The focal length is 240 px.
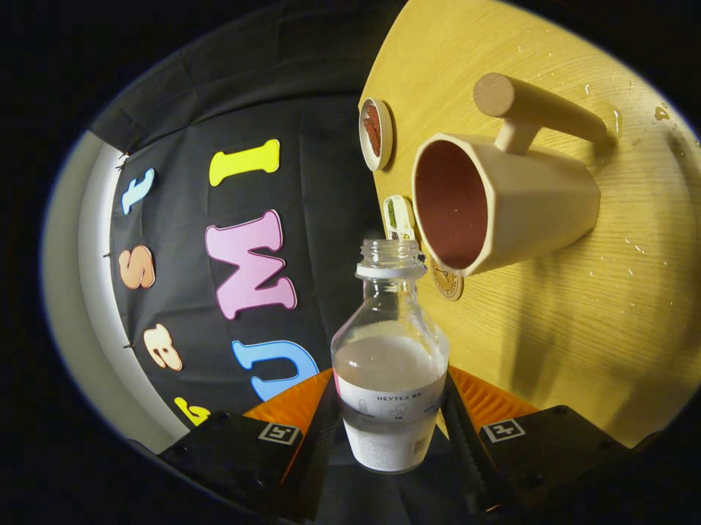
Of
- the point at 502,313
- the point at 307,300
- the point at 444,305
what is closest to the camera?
the point at 502,313

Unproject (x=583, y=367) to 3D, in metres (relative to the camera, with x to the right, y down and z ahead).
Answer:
(0.174, 0.094, 0.098)

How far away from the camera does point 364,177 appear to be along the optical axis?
745mm

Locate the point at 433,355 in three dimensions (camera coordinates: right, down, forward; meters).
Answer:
(0.037, 0.050, 0.099)

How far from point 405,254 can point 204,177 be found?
938 millimetres

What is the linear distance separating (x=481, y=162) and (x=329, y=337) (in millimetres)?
734

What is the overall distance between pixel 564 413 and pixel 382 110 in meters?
0.571

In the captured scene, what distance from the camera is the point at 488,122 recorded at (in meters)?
0.172

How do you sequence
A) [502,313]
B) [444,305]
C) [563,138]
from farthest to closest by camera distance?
[444,305] → [502,313] → [563,138]

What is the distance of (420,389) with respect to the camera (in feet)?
0.296

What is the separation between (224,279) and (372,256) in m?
0.753

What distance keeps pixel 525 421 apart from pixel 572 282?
12.4 cm

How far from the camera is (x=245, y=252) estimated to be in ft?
2.380

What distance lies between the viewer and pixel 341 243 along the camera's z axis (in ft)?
2.408

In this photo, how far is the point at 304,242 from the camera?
0.731 m

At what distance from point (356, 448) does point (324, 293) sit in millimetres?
622

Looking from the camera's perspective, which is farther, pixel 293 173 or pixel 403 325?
pixel 293 173

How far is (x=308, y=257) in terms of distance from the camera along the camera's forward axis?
73.0 centimetres

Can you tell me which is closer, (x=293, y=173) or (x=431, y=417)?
(x=431, y=417)

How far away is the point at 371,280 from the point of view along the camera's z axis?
0.357ft

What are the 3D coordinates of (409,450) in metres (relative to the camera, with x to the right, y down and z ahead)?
(0.028, 0.131, 0.098)

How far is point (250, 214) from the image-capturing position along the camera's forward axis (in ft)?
2.394

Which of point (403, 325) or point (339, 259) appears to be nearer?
point (403, 325)
